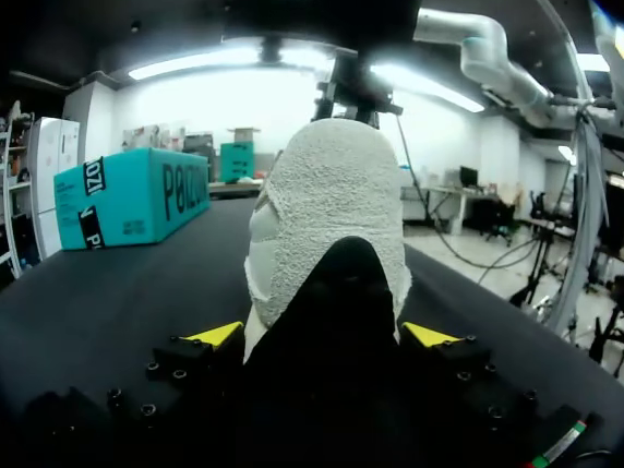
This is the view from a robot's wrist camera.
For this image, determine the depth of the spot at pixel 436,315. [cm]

Close to 15.1cm.

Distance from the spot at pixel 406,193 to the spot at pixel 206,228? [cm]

roughly 358.6cm

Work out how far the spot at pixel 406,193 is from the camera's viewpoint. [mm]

Maybe 3493mm.

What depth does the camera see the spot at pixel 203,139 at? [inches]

The camera is 93.5in from the spot at pixel 203,139.

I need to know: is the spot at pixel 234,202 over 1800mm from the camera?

no

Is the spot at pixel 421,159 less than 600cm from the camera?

yes

